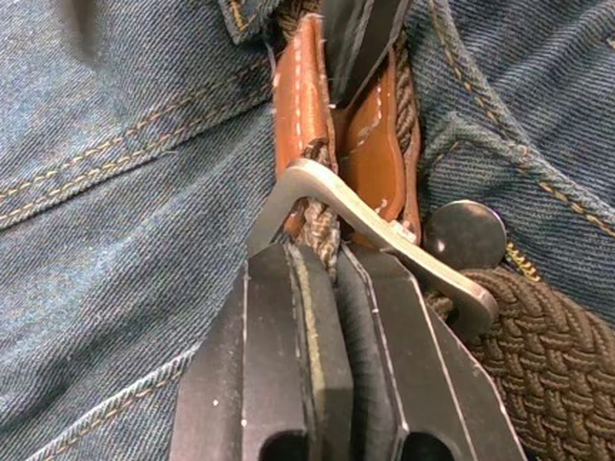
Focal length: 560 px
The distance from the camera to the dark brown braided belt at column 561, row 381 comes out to 8.8 cm.
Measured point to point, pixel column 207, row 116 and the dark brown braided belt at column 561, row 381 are 9.8 cm apart.
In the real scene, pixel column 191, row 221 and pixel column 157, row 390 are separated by 3.9 cm, point to point.
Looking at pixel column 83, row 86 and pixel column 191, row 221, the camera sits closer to pixel column 191, row 221.
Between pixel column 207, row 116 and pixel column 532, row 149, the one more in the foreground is pixel column 532, row 149.
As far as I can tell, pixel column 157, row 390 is 12.0 cm from the camera.
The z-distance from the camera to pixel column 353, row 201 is 8.8 cm.
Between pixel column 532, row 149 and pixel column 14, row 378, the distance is 12.8 cm.
